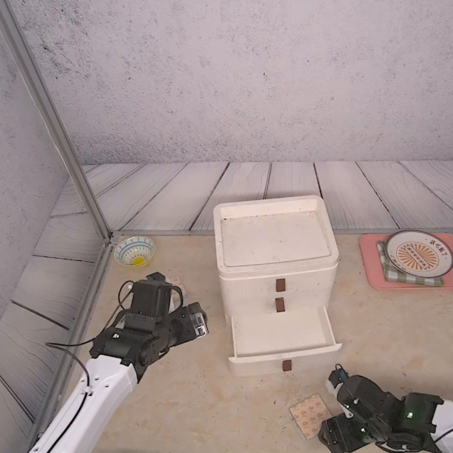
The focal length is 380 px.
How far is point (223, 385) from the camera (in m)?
0.909
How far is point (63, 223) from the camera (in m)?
1.045
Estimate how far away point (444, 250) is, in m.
1.155
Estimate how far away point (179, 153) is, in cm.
106.1
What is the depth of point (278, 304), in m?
0.910
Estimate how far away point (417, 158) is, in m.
1.081
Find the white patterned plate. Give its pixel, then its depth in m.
(416, 253), 1.160 m
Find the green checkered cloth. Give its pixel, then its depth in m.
(391, 272), 1.105 m
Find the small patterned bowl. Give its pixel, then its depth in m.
(135, 251), 1.172 m
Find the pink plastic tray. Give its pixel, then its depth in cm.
(372, 268), 113.2 cm
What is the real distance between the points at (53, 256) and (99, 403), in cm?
63.7
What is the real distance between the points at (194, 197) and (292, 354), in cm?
58.6
